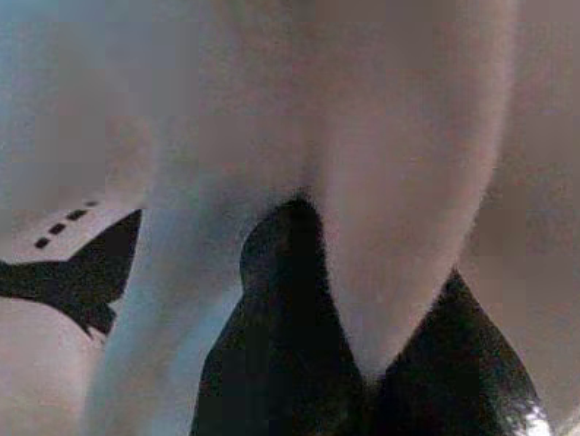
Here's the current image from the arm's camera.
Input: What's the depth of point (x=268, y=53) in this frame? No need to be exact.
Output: 7 cm.
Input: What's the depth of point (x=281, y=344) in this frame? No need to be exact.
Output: 6 cm.
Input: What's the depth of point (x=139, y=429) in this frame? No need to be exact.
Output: 11 cm.
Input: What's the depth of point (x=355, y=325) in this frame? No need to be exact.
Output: 6 cm.
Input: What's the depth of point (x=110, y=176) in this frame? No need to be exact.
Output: 11 cm.
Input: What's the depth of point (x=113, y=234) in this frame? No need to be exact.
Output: 12 cm.
